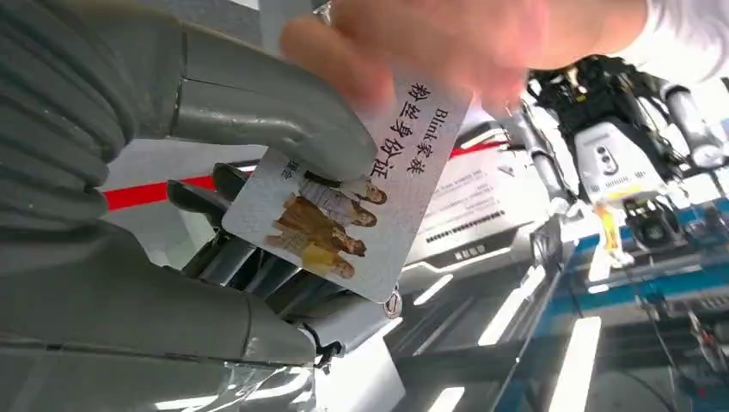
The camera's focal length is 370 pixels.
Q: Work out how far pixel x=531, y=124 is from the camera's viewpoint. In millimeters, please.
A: About 1838 mm from the camera.
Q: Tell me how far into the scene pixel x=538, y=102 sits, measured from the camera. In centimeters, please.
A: 175.5 cm or so.
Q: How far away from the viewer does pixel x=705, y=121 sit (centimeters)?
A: Roughly 138.8 cm.
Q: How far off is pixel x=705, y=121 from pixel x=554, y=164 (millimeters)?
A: Somewhere around 567 mm.
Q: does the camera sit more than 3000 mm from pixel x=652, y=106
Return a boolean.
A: False
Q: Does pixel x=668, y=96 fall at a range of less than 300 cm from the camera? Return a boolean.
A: True
